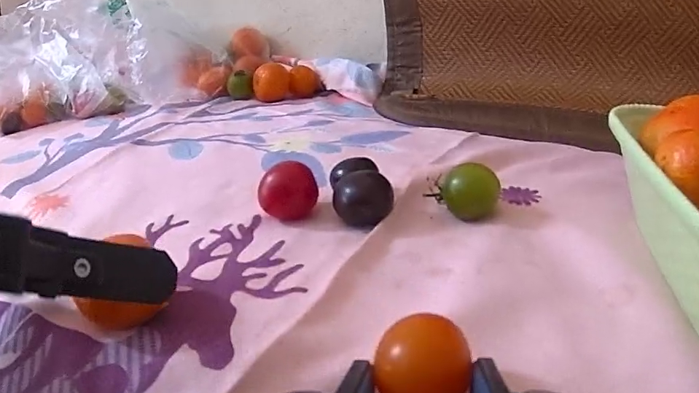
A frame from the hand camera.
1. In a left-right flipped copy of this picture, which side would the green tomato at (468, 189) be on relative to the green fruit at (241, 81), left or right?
Left
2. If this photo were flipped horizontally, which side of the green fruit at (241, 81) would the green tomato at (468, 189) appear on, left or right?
Left
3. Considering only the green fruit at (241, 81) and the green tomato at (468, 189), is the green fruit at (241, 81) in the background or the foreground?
The background
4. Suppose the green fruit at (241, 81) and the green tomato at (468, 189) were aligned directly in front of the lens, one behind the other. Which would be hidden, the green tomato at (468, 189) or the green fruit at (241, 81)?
The green fruit
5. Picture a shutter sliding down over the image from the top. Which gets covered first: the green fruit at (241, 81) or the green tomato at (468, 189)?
The green fruit
